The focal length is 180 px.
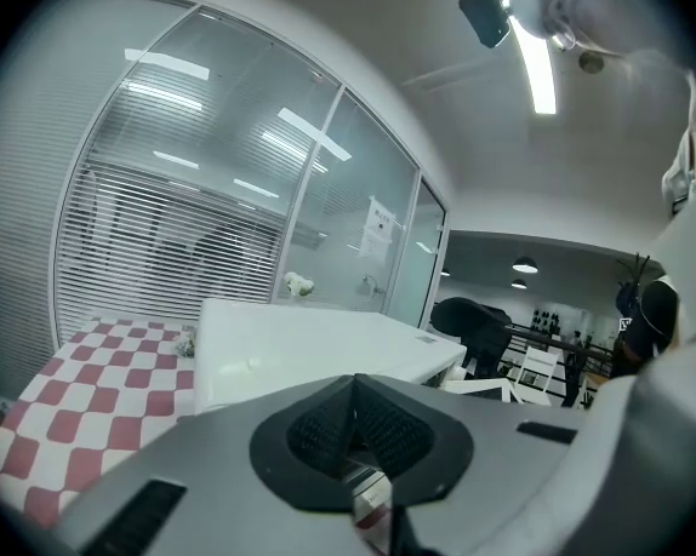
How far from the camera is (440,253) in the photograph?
2264 mm

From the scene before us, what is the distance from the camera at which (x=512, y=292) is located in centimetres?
437.5

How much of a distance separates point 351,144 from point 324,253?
0.759m

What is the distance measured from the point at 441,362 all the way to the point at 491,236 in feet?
8.492

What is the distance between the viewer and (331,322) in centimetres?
30.2

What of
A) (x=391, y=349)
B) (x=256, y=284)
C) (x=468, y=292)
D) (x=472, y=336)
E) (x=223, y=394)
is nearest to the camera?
(x=223, y=394)

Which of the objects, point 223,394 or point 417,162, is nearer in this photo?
point 223,394

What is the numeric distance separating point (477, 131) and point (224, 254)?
2928mm

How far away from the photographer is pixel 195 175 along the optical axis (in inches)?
22.74

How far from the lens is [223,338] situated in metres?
0.147

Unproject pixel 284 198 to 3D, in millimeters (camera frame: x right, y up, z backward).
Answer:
(-326, 412, -867)

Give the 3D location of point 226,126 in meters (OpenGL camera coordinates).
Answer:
(-0.552, 0.690, -0.594)

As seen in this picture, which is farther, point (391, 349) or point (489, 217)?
point (489, 217)

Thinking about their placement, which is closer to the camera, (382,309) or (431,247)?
(382,309)

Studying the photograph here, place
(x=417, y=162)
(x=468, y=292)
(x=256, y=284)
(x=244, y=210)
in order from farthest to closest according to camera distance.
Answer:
(x=468, y=292) > (x=417, y=162) > (x=256, y=284) > (x=244, y=210)

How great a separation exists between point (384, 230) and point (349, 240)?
38.7cm

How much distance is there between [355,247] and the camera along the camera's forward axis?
1.250 meters

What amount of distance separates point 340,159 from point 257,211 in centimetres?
61.7

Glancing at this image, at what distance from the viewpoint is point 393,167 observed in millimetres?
1370

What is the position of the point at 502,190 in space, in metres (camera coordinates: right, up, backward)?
(2.059, 1.169, -1.872)

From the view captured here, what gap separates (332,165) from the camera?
1005mm

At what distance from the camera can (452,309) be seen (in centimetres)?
49.9

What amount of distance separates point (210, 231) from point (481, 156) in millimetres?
3247
